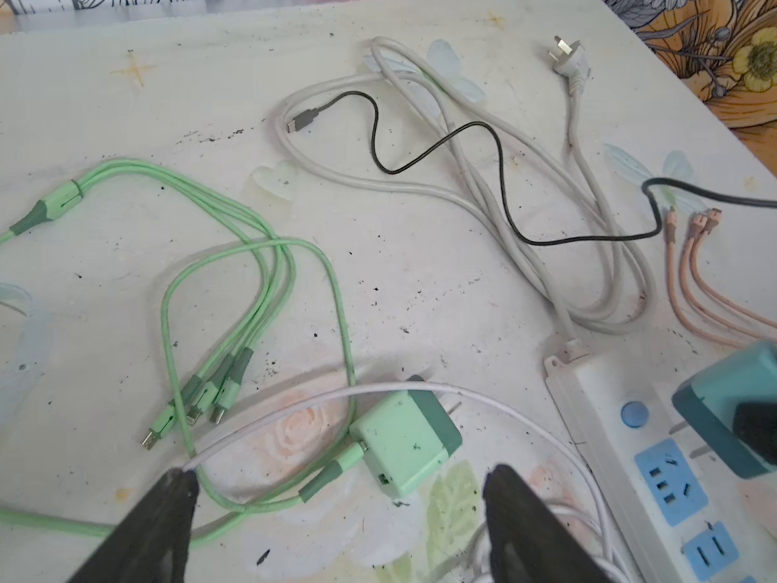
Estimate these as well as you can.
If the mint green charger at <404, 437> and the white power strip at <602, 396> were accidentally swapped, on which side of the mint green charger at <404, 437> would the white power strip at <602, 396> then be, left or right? Left.
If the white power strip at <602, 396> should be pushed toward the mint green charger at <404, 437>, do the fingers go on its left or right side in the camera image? Right.
